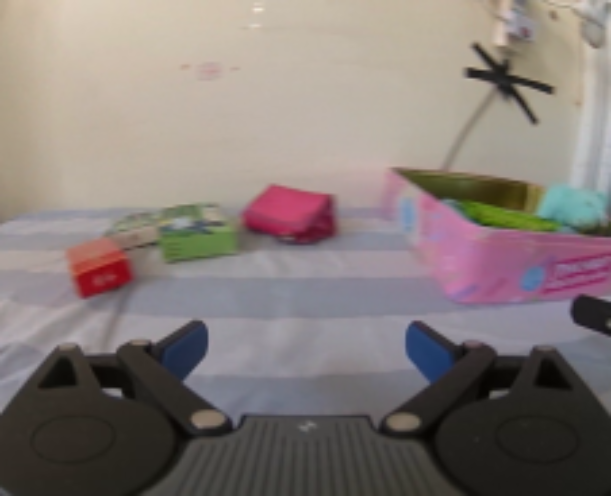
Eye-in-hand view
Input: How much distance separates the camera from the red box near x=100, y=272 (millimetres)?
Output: 250 millimetres
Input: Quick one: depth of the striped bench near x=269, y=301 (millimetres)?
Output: 269 millimetres
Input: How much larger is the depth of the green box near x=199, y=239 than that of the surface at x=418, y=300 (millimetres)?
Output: 50 millimetres
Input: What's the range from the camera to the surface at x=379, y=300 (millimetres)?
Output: 275 millimetres
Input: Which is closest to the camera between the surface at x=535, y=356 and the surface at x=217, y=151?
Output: The surface at x=535, y=356
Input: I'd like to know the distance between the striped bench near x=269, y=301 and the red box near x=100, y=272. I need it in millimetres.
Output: 153 millimetres
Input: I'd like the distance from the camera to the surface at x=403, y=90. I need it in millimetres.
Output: 472 millimetres
